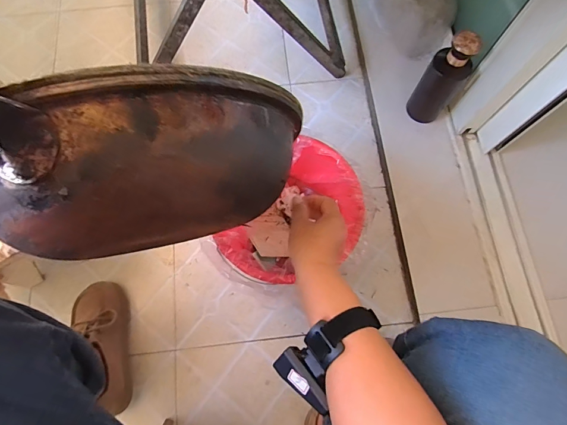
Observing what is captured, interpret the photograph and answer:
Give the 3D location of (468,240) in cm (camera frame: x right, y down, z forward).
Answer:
(41.0, 6.1, 76.4)

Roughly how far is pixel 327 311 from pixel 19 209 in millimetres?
259

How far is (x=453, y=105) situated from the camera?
79.9 cm

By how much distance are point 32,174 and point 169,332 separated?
566mm

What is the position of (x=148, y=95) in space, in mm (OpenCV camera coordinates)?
(-83, -73, 213)

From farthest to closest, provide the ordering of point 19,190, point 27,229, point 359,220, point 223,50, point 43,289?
point 223,50 → point 43,289 → point 359,220 → point 27,229 → point 19,190

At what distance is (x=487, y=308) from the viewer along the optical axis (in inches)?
27.81

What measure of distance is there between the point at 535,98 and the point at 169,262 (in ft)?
2.536

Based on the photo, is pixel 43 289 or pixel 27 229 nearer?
pixel 27 229

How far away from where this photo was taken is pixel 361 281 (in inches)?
28.56

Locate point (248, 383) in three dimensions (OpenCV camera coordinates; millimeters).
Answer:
(-70, 338, 677)

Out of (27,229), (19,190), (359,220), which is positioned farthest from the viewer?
(359,220)

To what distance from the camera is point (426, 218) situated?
2.787ft

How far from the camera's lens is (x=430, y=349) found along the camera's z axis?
343 mm

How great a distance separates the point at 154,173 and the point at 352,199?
0.402 meters

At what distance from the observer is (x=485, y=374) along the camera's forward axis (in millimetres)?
292

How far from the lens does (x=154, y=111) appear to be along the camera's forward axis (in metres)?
0.216

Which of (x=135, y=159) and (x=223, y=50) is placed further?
(x=223, y=50)

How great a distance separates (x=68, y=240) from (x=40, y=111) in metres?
0.095

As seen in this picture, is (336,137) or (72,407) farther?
(336,137)

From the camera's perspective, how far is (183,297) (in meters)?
0.719

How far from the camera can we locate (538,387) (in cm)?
27.2

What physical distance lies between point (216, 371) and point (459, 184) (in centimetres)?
67.0
